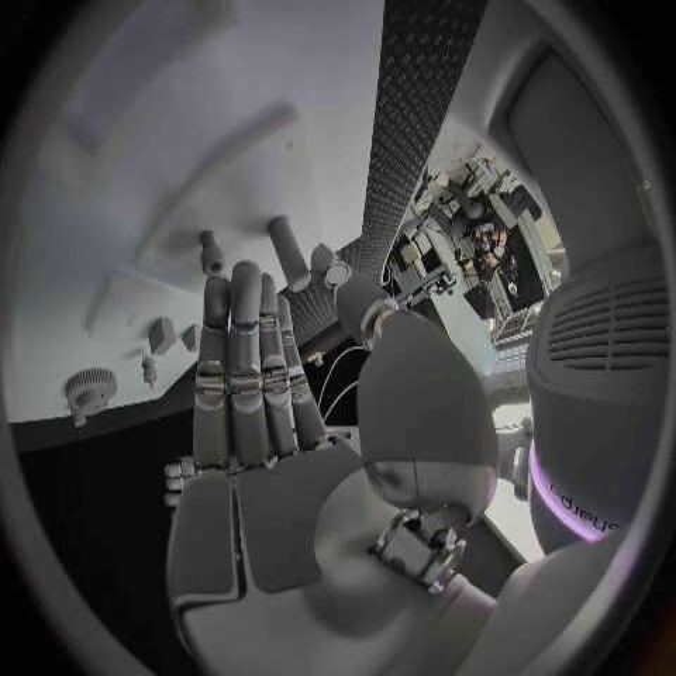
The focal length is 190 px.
Relative to the camera, pixel (366, 134) sits at a depth of 0.098 m.
In camera coordinates, pixel (457, 326) has a depth of 2.985 m.
A straight line from pixel (186, 310) to pixel (176, 361) would be 0.102 m long.
The distance from the camera to pixel (462, 234) is 1.898 m.
